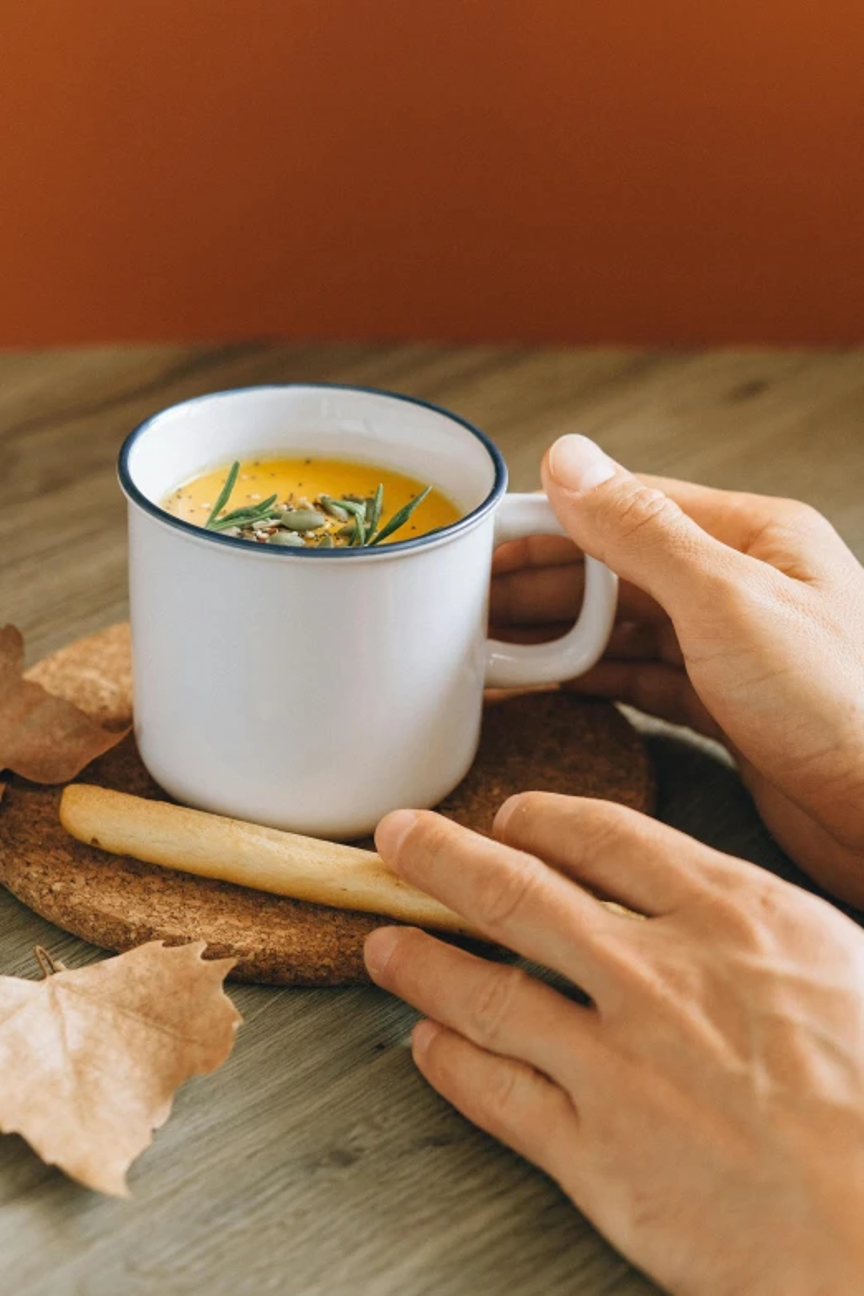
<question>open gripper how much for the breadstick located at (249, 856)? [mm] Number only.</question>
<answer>13</answer>
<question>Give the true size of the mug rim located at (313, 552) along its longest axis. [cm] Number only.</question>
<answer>8.3</answer>
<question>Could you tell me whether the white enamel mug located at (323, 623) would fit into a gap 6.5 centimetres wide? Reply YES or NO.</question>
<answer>NO.</answer>
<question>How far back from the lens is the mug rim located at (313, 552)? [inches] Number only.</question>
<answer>19.6</answer>
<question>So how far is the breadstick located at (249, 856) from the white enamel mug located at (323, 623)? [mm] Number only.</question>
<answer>55</answer>
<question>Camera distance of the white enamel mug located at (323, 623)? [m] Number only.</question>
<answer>0.506</answer>
